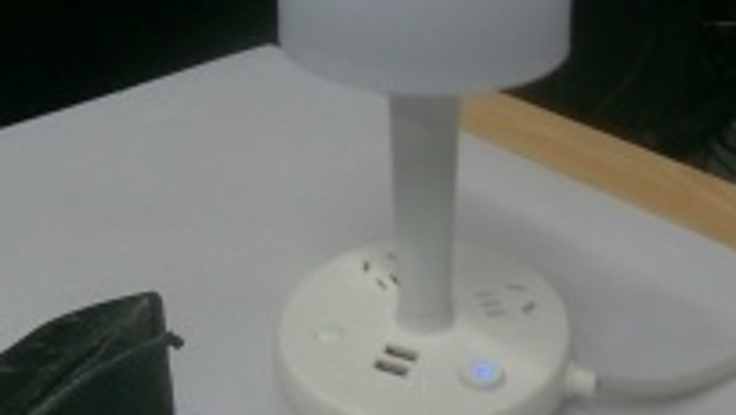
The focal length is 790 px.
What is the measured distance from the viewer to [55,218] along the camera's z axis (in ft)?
1.444

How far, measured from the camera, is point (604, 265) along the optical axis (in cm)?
38.1

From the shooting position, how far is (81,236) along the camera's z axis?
42.5 cm

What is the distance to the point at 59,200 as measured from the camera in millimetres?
457

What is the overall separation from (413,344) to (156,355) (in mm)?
216

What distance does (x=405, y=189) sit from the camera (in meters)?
0.269

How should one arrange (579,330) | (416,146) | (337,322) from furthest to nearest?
(579,330)
(337,322)
(416,146)

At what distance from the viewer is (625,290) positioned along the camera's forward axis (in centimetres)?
36.3

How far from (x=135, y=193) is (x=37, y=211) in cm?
5.0

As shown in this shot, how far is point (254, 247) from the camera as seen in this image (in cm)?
41.0

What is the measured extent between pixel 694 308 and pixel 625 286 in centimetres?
3.4

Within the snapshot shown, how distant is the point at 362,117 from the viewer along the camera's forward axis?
53.5 centimetres

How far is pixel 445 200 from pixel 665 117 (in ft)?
5.377

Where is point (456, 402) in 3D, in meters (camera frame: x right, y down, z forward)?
(0.031, 0.068, 0.268)

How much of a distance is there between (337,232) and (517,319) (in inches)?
5.53

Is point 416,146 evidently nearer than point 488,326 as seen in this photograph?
Yes

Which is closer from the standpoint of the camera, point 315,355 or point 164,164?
point 315,355

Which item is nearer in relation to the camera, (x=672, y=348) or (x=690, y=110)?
(x=672, y=348)

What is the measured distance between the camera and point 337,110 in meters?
0.546

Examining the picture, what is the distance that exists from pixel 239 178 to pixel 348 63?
0.261 metres

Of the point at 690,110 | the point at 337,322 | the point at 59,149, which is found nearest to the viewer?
the point at 337,322

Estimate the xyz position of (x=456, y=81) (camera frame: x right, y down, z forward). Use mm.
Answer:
(25, -34, 217)

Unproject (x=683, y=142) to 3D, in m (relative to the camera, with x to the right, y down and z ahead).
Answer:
(0.750, -0.155, 1.801)
